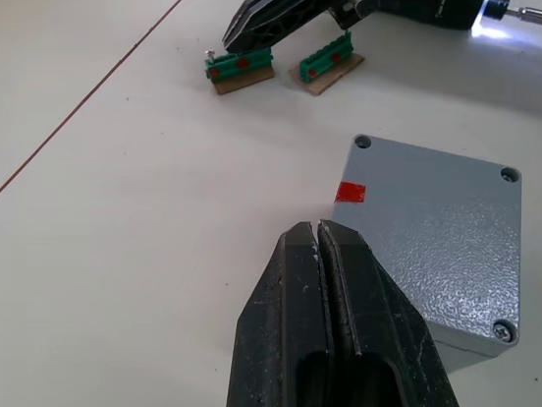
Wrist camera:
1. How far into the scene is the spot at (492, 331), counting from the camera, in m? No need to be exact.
approximately 0.12 metres
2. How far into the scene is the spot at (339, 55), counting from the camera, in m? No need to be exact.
approximately 0.26 metres
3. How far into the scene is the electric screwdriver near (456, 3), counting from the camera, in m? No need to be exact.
approximately 0.27 metres
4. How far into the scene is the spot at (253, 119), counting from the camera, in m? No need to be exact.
approximately 0.26 metres
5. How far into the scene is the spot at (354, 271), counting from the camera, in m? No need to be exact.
approximately 0.07 metres
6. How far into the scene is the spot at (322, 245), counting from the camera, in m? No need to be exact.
approximately 0.08 metres
